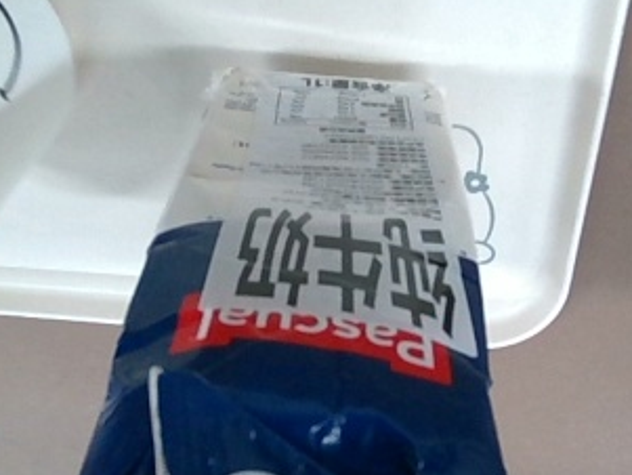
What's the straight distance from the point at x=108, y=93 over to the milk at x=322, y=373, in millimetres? About 204 millimetres, straight-line.
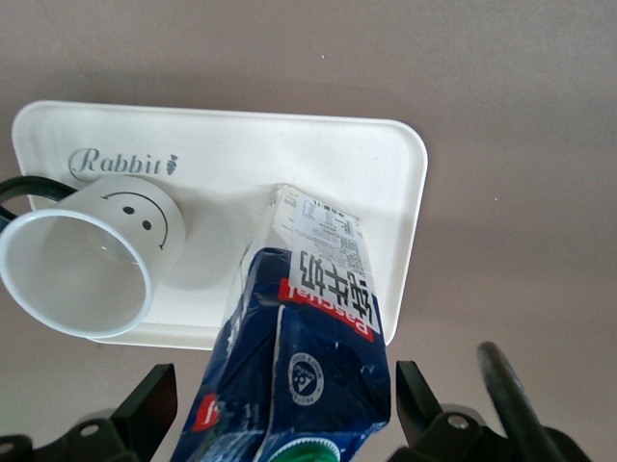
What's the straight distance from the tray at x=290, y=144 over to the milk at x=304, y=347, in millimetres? About 177 millimetres, straight-line.
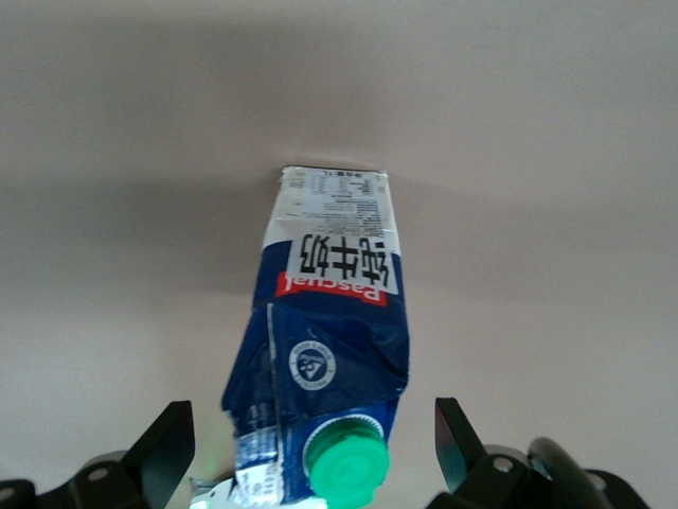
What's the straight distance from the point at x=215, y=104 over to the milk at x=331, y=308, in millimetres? About 180 millimetres, straight-line.
